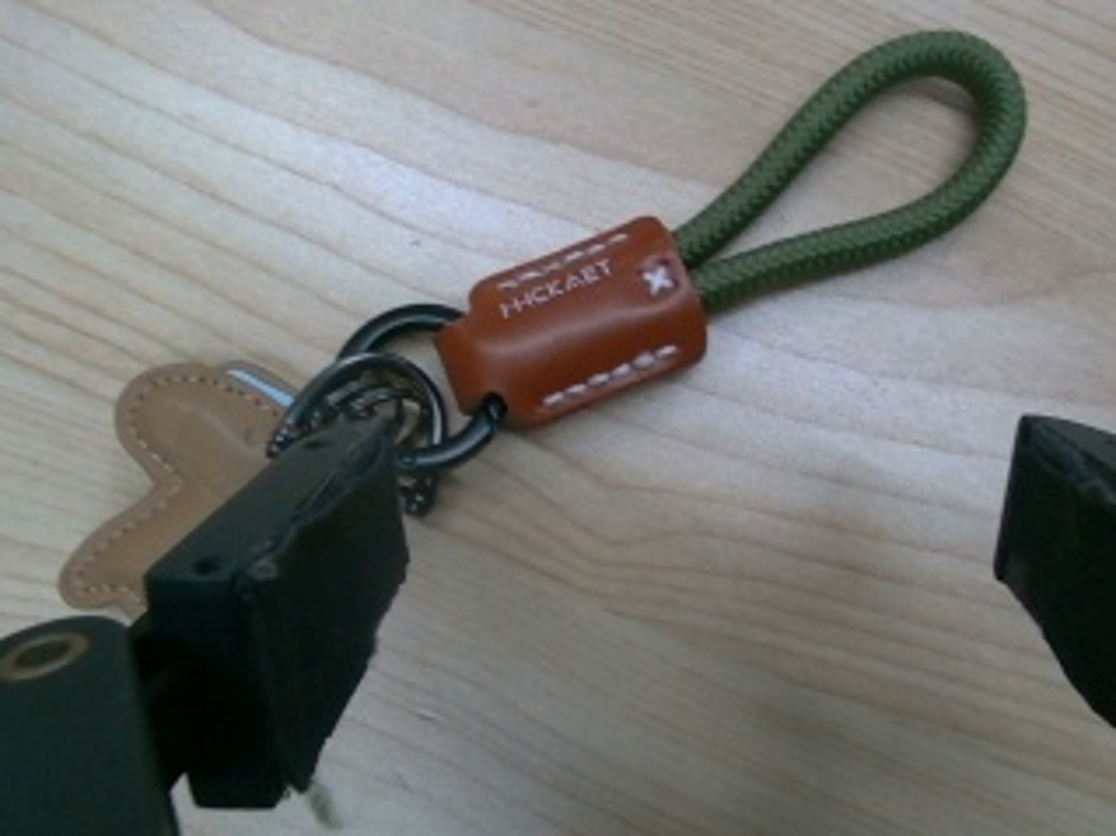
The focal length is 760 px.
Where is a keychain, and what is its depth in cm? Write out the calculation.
Location: (582, 323)
Edges: (101, 526), (1024, 113)
Size in pixels = sqrt((1024 - 101)**2 + (526 - 113)**2) = 1011 px
Actual size ~ 15.8 cm
Depth = focal length * actual size / size in pixels = 760 * 15.8 / 1011 = 11.9 cm
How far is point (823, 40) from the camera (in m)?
0.131
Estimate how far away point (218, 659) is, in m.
0.062
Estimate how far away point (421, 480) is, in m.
0.118
